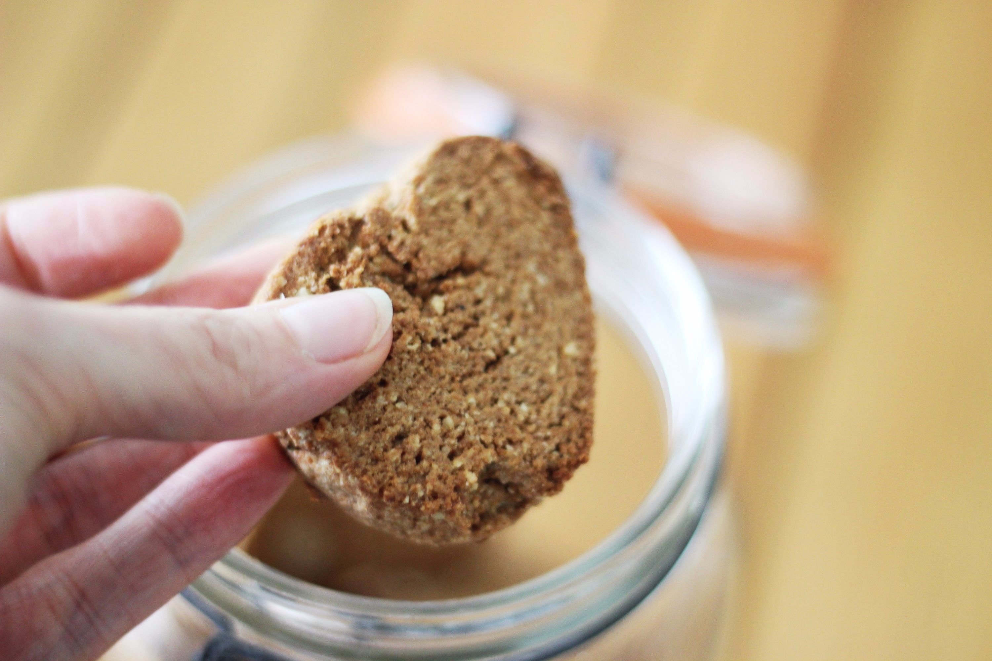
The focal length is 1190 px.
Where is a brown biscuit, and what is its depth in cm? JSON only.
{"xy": [454, 345], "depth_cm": 16.6}
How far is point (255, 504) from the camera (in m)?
0.179
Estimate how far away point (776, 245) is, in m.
0.248
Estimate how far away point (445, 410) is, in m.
0.162
